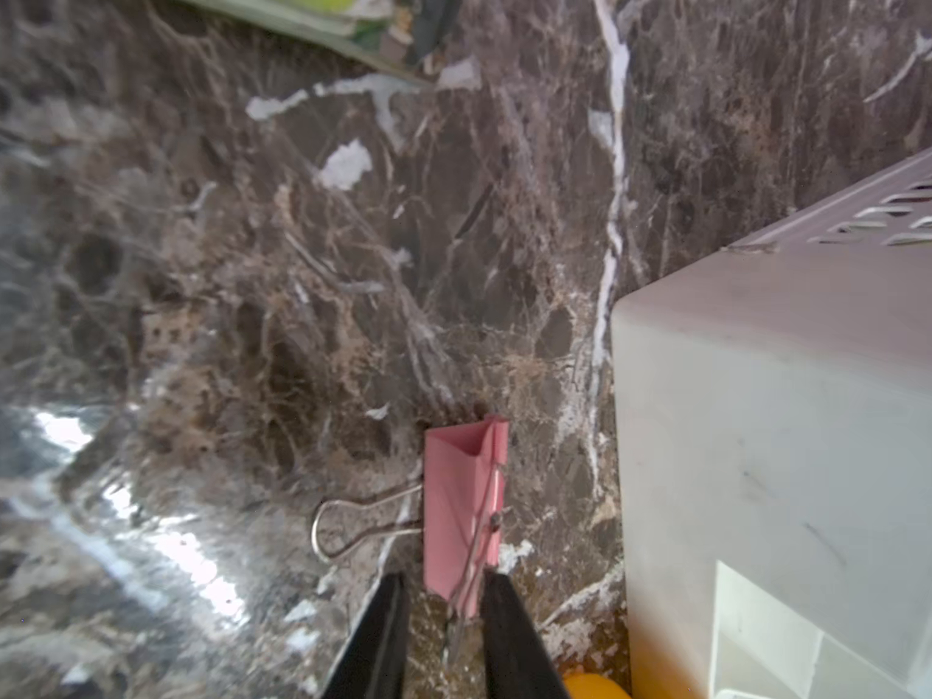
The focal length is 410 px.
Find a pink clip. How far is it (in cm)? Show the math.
Location: (460, 505)
Edges: (455, 611), (467, 424)
Size in the image = √((467 - 455)² + (611 - 424)²) = 187 px
True size ≈ 5.4 cm
Distance from the camera = focal length · true size / size in the image = 410 · 5.4 / 187 = 11.8 cm
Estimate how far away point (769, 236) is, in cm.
16.2
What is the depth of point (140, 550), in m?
0.096
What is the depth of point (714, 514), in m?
0.135
